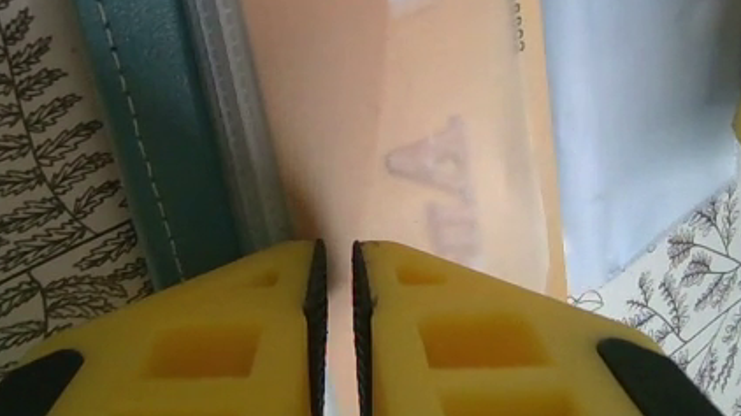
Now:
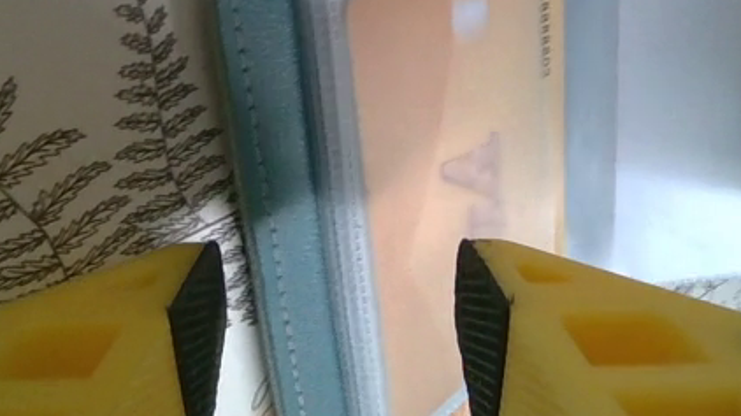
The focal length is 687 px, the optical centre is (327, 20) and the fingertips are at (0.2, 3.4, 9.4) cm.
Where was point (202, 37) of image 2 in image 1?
[65, 13]
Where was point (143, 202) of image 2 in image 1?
[7, 210]
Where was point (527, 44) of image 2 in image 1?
[492, 13]
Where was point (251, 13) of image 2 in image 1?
out of view
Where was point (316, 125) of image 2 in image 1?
[214, 111]
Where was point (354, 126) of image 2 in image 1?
[260, 111]
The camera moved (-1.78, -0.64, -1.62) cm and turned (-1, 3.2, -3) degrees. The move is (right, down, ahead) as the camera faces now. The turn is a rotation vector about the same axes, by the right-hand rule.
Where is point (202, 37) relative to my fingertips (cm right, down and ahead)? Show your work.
In image 1: (65, 13)
Lens distortion: small
With the camera's turn undone = (65, 13) rotated by (1, -3.2, 3) degrees = (21, -14)
Parallax in x = 21 - 202 = -181 px
Pixels from centre = 21 - 327 = -306 px
Depth = (focal length · move right - pixels from centre · move ahead) / parallax = (687 · (-1.78) - (-306) · (-1.62)) / (-181) = (-1222.86 - 495.72) / (-181) = -1718.58 / (-181) = 9.5 cm
Right of the camera = (x - centre x) · depth / focal length = (202 - 327) · 9.5 / 687 = -1.7 cm
Down from the camera = (y - centre y) · depth / focal length = (37 - 20) · 9.5 / 687 = 0.2 cm
Offset = (right, down, depth) - fingertips = (-1.7, 0.2, 9.5) - (0.2, 3.4, 9.4) = (-1.9, -3.2, 0.1) cm
Between the fingers? no
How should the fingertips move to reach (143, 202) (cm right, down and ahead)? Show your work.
In image 1: (7, 210)
Lens distortion: small
With the camera's turn undone = (7, 210) rotated by (1, -3.2, 3) degrees = (-49, 184)
Parallax in x = -49 - 143 = -192 px
Pixels from centre = -49 - 327 = -376 px
Depth = (focal length · move right - pixels from centre · move ahead) / parallax = (687 · (-1.78) - (-376) · (-1.62)) / (-192) = (-1222.86 - 609.12) / (-192) = -1831.98 / (-192) = 9.5 cm
Right of the camera = (x - centre x) · depth / focal length = (143 - 327) · 9.5 / 687 = -2.5 cm
Down from the camera = (y - centre y) · depth / focal length = (202 - 20) · 9.5 / 687 = 2.5 cm
Offset = (right, down, depth) - fingertips = (-2.5, 2.5, 9.5) - (0.2, 3.4, 9.4) = (-2.7, -0.9, 0.1) cm
Between the fingers? maybe
